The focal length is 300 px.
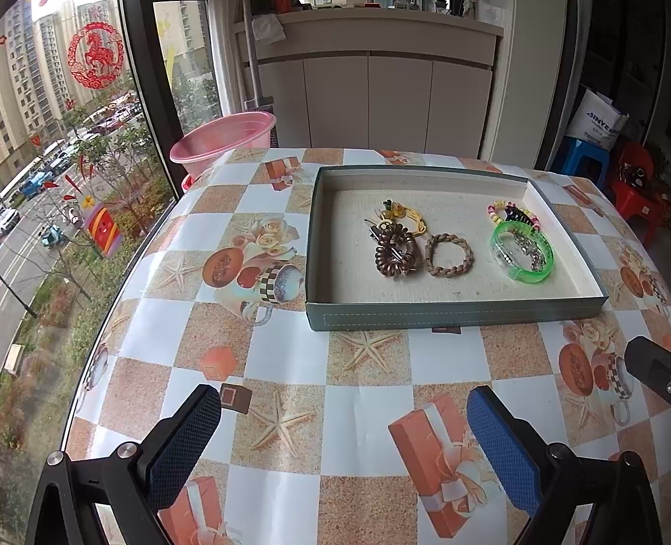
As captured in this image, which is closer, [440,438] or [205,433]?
[205,433]

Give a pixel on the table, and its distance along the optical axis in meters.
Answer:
(368, 372), 0.203 meters

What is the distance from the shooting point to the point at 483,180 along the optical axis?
1.079 feet

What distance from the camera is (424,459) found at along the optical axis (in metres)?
0.156

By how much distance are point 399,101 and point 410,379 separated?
1.297 m

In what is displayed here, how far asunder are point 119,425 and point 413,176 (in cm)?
39.7

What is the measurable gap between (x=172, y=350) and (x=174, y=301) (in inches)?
2.07

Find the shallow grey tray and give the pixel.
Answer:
(455, 315)

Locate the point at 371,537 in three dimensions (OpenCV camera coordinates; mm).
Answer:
(21, 155, 123)

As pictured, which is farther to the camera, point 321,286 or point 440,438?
point 321,286

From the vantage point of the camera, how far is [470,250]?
274 mm

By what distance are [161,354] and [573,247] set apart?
1.332 feet

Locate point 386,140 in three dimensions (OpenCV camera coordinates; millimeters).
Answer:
(244, -652, 1348)

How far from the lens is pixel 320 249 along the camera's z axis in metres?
0.287

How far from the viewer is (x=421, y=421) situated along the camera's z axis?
175 mm

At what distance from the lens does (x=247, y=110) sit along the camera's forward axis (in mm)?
1231

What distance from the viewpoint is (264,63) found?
1.129 m

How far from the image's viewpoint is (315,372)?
0.203 metres

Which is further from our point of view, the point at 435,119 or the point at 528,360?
the point at 435,119
